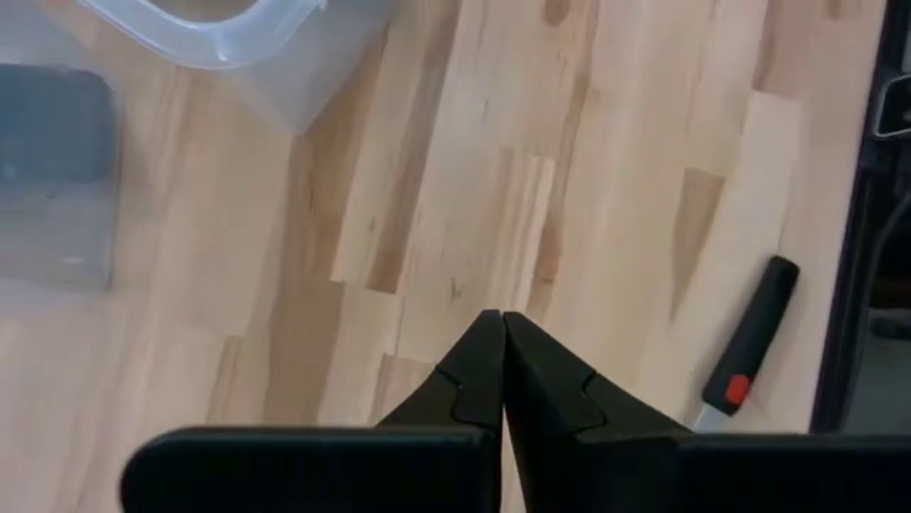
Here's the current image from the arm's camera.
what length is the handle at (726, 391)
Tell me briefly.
Estimated 11.7cm.

